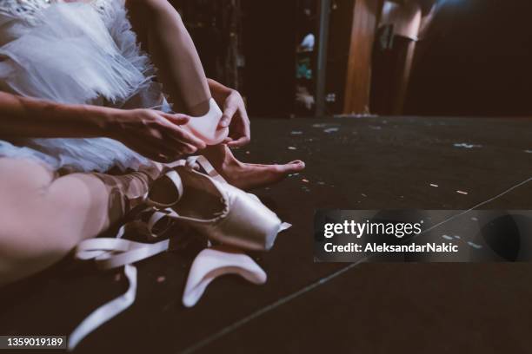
Depth estimate for the satin pointe shoe at (214, 208), please. Measure in cm. A rough figure will do.
54 cm.

Work out how far pixel (218, 159) is from the satin pointe shoe at (214, 208). Measure in cm. A rough figure will do.
19 cm.

Is pixel (9, 231) or is pixel (149, 143) the farther one from the camera?
Pixel (149, 143).

